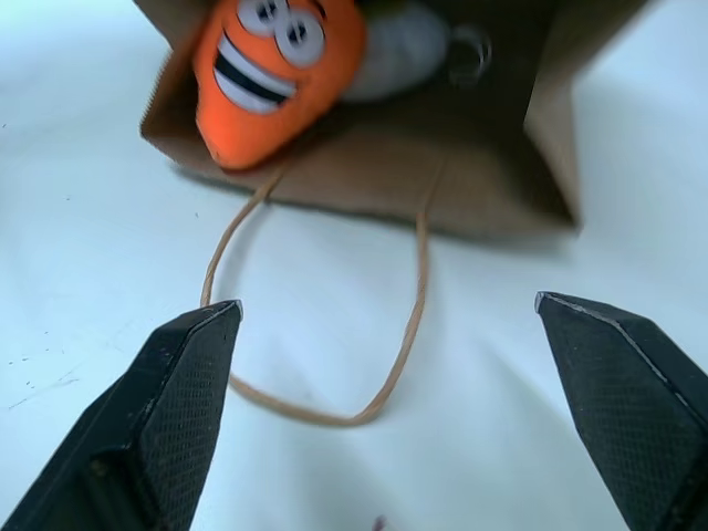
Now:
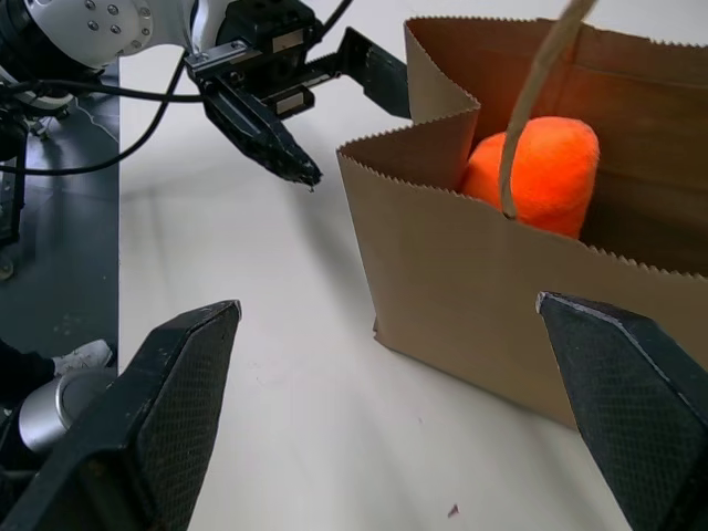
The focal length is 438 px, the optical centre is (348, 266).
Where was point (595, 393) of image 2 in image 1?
on the gripper
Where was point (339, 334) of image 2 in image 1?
[177, 291]
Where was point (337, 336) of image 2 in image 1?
[175, 294]
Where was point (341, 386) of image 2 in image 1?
hidden
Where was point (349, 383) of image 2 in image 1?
hidden
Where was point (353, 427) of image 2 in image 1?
hidden
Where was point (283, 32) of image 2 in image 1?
out of view
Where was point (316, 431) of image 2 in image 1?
hidden
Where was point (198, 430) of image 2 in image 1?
on the gripper
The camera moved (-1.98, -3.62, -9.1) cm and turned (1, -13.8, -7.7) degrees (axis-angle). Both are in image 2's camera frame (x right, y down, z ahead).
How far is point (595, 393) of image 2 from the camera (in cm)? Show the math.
Match in image 1: it moves with the camera, so can't triangulate
Depth ≈ 8.0 cm
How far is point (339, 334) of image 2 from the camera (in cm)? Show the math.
Match in image 1: (177, 291)
Lens distortion: small
Corrected for the turn = (177, 291) rotated by (-1, 13.8, 7.7) degrees = (288, 282)
Shift in y = 282 - 334 = -52 px
Pixels from centre = 282 - 266 = 16 px
Depth = (focal length * move down - pixels from centre * move ahead) / shift = (438 * (-3.62) - 16 * (-9.1)) / (-52) = (-1585.56 - (-145.6)) / (-52) = -1439.96 / (-52) = 27.7 cm
